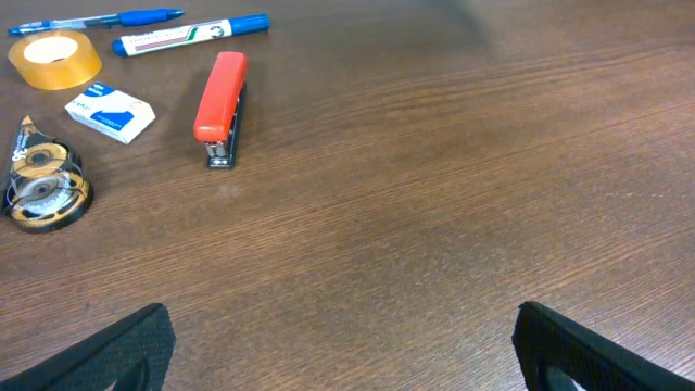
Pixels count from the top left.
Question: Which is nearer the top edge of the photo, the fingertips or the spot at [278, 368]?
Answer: The fingertips are closer to the top edge than the spot at [278, 368].

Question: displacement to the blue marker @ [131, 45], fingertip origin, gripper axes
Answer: 18.5 cm left, 5.7 cm up and 25.4 cm forward, gripper frame.

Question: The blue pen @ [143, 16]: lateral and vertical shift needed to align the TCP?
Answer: Correction is 19.3 cm left and 7.9 cm up.

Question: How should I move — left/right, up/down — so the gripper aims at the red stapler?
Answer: Move 8.1 cm left and 1.9 cm up to align with the red stapler.

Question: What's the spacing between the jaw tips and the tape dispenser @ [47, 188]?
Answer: approx 21.9 cm

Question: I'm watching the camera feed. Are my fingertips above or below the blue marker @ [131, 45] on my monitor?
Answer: In the 2D image, the fingertips are below the blue marker @ [131, 45].

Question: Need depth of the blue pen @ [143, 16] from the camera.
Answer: 33.0 cm, roughly.

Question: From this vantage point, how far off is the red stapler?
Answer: It's 22.1 cm away.

